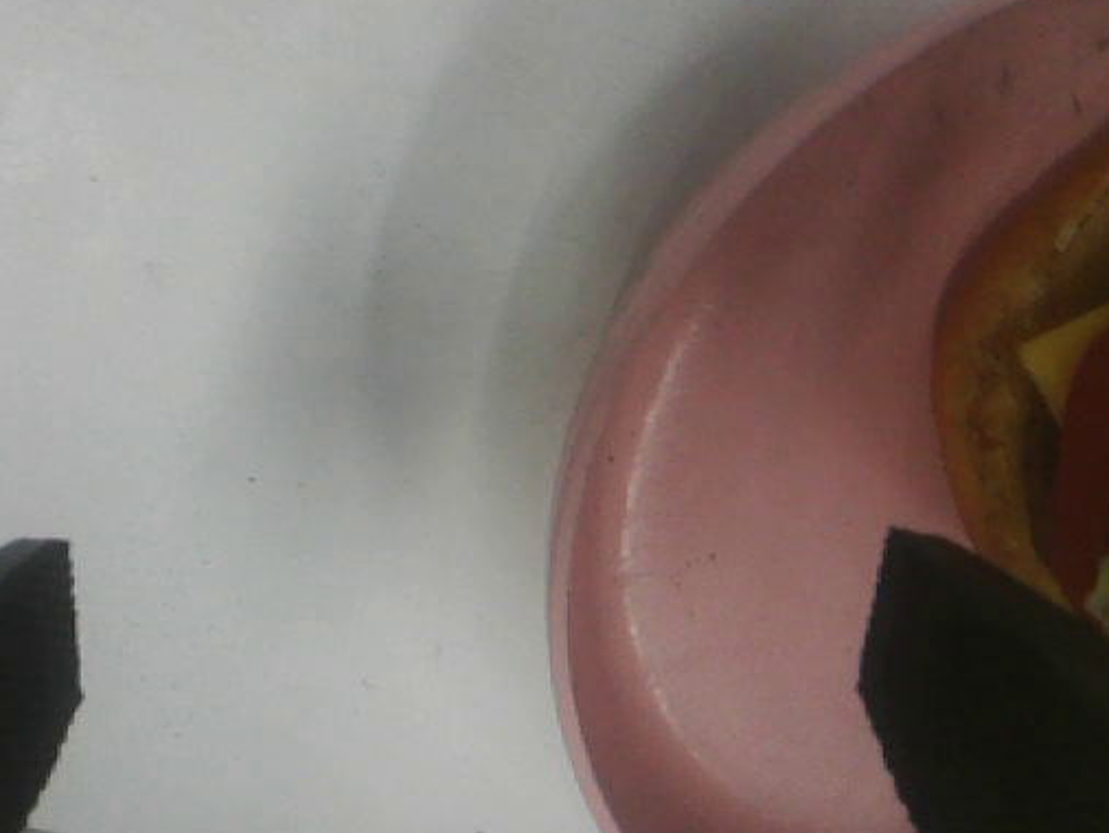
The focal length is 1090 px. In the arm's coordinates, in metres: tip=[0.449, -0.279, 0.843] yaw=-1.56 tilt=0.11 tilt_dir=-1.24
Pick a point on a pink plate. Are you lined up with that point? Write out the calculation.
Pink plate: pixel (737, 575)
Spot straight below the gripper: (412, 348)
Offset right in the image ≈ 0.065 m
Offset up in the image ≈ -0.049 m
Image right, in the arm's axes = (cos(yaw), sin(yaw)) = (cos(-1.56), sin(-1.56)) = (0.011, -1.000)
Image up, in the arm's axes = (-sin(yaw), cos(yaw)) = (1.000, 0.011)
Move = offset right × image right + offset up × image up = 0.065 × (0.011, -1.000) + (-0.049) × (1.000, 0.011) = (-0.048, -0.066) m
New position = tip + move = (0.449, -0.279) + (-0.048, -0.066) = (0.401, -0.345) m
Length of the move = √((-0.048)² + (-0.066)²) = 0.082 m
Lined up (within 0.02 m)? 0.082 ≥ 0.02, so no
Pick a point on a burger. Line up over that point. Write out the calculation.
Burger: pixel (1066, 400)
Spot straight below the gripper: (412, 348)
Offset right in the image ≈ 0.093 m
Offset up in the image ≈ 0.008 m (measured in the arm's xy plane; from this camera angle, the point appears below the landing spot)
Image right, in the arm's axes = (cos(yaw), sin(yaw)) = (cos(-1.56), sin(-1.56)) = (0.011, -1.000)
Image up, in the arm's axes = (-sin(yaw), cos(yaw)) = (1.000, 0.011)
Move = offset right × image right + offset up × image up = 0.093 × (0.011, -1.000) + 0.008 × (1.000, 0.011) = (0.009, -0.093) m
New position = tip + move = (0.449, -0.279) + (0.009, -0.093) = (0.458, -0.372) m
Length of the move = √(0.009² + (-0.093)²) = 0.093 m
Lined up before the move (within 0.02 m)? 0.093 ≥ 0.02, so no
